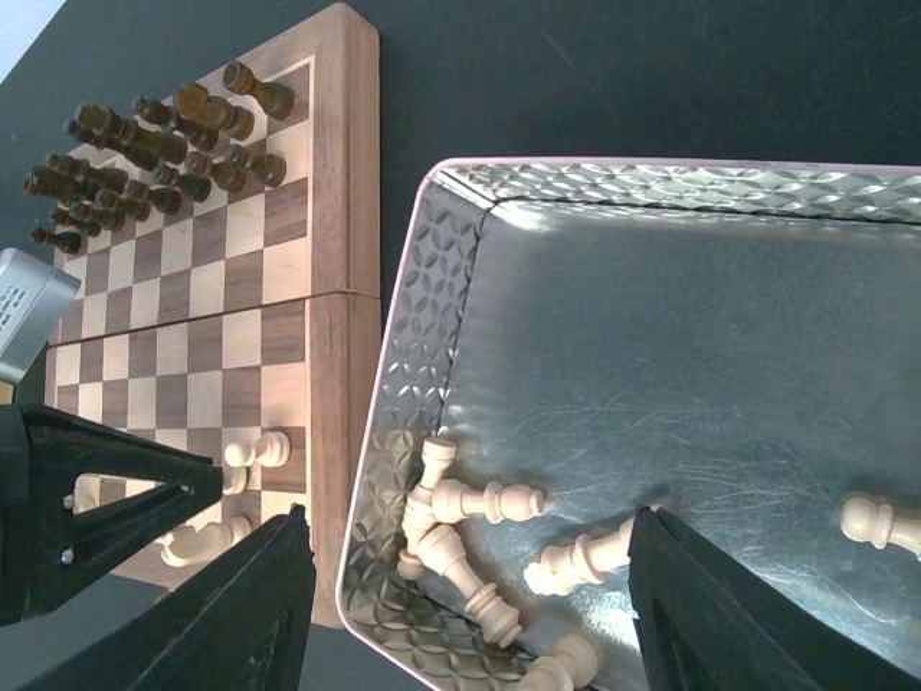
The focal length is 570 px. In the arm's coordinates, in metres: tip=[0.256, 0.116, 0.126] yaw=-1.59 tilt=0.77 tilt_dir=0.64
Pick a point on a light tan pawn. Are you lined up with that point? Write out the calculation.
Light tan pawn: at (442, 553)
Where the gripper would land if lowered vertically: (642, 480)
Error right in the image ≈ -0.072 m
Error up in the image ≈ -0.030 m
Image right, in the arm's axes = (cos(yaw), sin(yaw)) = (cos(-1.59), sin(-1.59)) = (-0.019, -1.000)
Image up, in the arm's axes = (-sin(yaw), cos(yaw)) = (1.000, -0.019)
Move = error right · image right + error up · image up = -0.072 · (-0.019, -1.000) + (-0.030) · (1.000, -0.019) = (-0.029, 0.073) m
New position = tip + move = (0.256, 0.116) + (-0.029, 0.073) = (0.227, 0.189) m
Distance to move = √((-0.029)² + 0.073²) = 0.079 m
Lined up (within 0.02 m)? 0.079 ≥ 0.02, so no
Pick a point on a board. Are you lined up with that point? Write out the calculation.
Board: at (222, 323)
Where the gripper would land if lowered vertically: (642, 480)
Error right in the image ≈ -0.203 m
Error up in the image ≈ 0.071 m
Image right, in the arm's axes = (cos(yaw), sin(yaw)) = (cos(-1.59), sin(-1.59)) = (-0.019, -1.000)
Image up, in the arm's axes = (-sin(yaw), cos(yaw)) = (1.000, -0.019)
Move = error right · image right + error up · image up = -0.203 · (-0.019, -1.000) + 0.071 · (1.000, -0.019) = (0.075, 0.202) m
New position = tip + move = (0.256, 0.116) + (0.075, 0.202) = (0.331, 0.318) m
Distance to move = √(0.075² + 0.202²) = 0.215 m
Lined up (within 0.02 m)? 0.215 ≥ 0.02, so no
